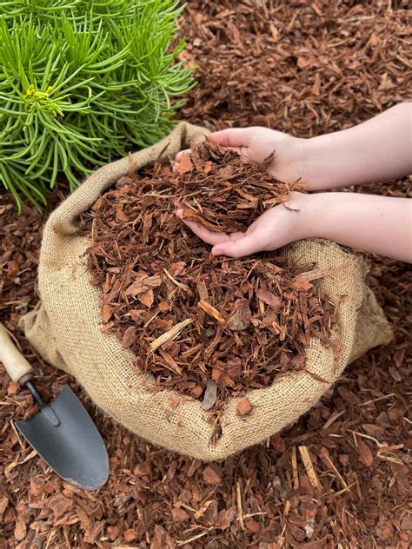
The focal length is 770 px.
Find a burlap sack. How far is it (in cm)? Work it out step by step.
Position in the image: (116, 367)
Opposite edges: (40, 294), (337, 375)
Apparent size = √((337 − 40)² + (375 − 294)²) = 308 px
Actual size ≈ 42.0 cm
Distance from the camera = focal length × actual size ÷ apparent size = 770 × 42.0 ÷ 308 = 105.0 cm
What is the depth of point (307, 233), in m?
1.072
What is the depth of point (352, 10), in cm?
145.4
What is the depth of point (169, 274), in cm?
103.7
